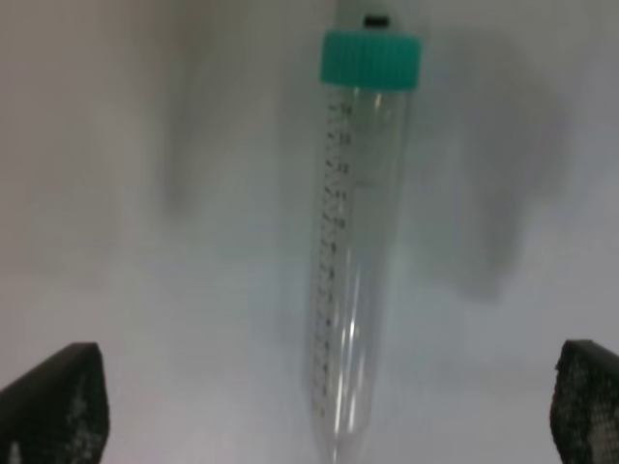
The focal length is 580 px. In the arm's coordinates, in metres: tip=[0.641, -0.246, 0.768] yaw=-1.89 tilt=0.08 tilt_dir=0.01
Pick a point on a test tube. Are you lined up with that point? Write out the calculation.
Test tube: pixel (359, 261)
Spot straight below the gripper: (328, 309)
Gap right in the picture ≈ 0.008 m
Gap up in the picture ≈ 0.013 m
Picture right, in the arm's axes = (cos(yaw), sin(yaw)) = (cos(-1.89), sin(-1.89)) = (-0.314, -0.949)
Picture up, in the arm's axes = (-sin(yaw), cos(yaw)) = (0.949, -0.314)
Move = gap right × picture right + gap up × picture up = 0.008 × (-0.314, -0.949) + 0.013 × (0.949, -0.314) = (0.010, -0.012) m
Goal = tip + move = (0.641, -0.246) + (0.010, -0.012) = (0.651, -0.258) m
Length of the move = √(0.010² + (-0.012)²) = 0.016 m
Lined up (within 0.02 m)? 0.016 < 0.02, so yes
